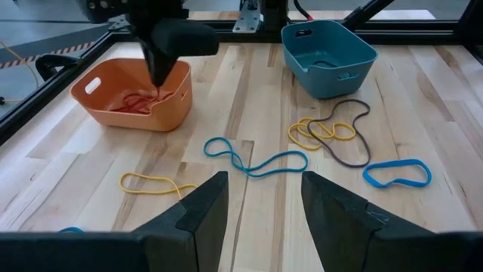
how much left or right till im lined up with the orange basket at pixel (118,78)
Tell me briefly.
21.5 cm to the left, roughly.

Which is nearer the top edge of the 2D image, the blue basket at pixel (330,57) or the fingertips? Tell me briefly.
The blue basket at pixel (330,57) is nearer the top of the 2D image than the fingertips.

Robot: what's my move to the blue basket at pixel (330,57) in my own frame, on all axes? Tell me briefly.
That's 14.7 cm to the right, 4.2 cm up and 37.0 cm forward.

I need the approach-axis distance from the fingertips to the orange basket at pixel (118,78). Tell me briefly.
Roughly 30.5 cm.

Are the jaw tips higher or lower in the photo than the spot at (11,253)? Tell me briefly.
The jaw tips are higher in the photo.

